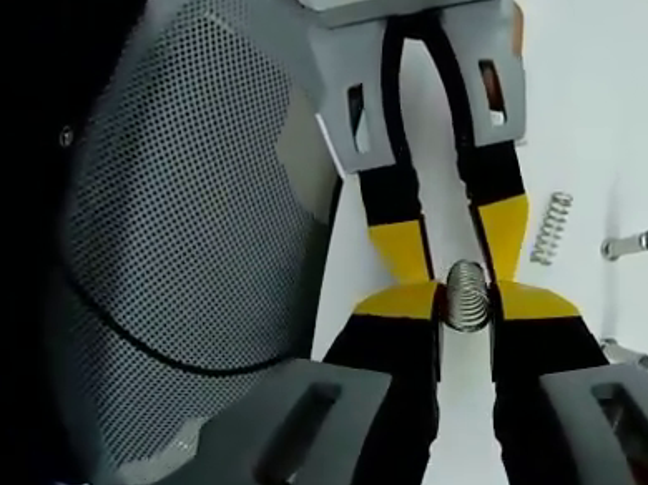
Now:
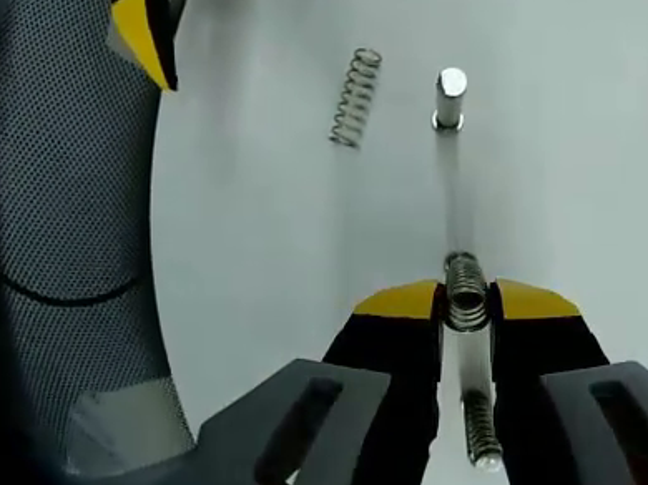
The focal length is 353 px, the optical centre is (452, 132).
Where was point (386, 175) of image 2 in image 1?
[567, 288]
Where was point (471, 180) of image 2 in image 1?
[621, 294]
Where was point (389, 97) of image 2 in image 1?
[573, 230]
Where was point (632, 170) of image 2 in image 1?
out of view
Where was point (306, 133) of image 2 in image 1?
hidden
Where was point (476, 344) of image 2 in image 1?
hidden
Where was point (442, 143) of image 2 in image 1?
[607, 268]
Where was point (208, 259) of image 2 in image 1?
hidden
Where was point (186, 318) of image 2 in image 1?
hidden
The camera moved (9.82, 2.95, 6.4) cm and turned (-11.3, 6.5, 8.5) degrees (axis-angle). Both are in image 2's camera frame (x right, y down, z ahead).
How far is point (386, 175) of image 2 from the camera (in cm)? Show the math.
Same point in image 1: (567, 288)
Lens distortion: too large to triangulate
Estimated depth: about 17.7 cm
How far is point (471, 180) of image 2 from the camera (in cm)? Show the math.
Same point in image 1: (621, 294)
Lens distortion: too large to triangulate
Estimated depth: about 17.8 cm
